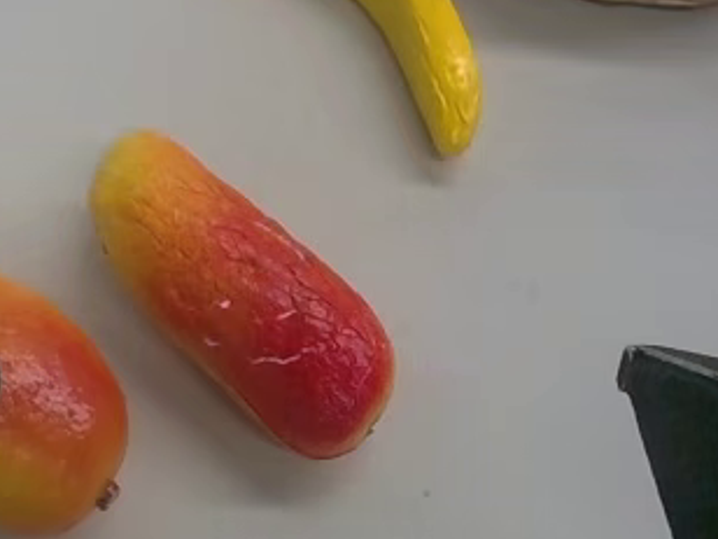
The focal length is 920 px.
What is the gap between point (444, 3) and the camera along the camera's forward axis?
1.107ft

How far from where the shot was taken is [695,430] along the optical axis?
93 millimetres

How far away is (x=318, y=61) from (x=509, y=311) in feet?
0.378

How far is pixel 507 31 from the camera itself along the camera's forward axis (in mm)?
360

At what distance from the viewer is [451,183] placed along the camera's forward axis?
0.313 metres

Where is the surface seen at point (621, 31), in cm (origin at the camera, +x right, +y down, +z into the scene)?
(9.7, -9.0, 37.3)

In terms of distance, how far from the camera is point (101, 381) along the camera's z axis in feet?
0.695

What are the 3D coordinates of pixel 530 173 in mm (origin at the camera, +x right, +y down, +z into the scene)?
(55, -32, 323)

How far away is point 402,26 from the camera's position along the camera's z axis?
337mm

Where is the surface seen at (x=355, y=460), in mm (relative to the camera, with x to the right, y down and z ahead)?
(-1, 51, 246)

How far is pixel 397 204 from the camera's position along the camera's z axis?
0.303 m

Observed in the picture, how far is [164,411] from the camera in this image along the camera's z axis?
0.785 feet

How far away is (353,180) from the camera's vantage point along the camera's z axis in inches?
12.01

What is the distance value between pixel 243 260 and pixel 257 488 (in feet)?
0.194

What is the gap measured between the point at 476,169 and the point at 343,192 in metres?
0.048

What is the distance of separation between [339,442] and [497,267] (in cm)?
9.1
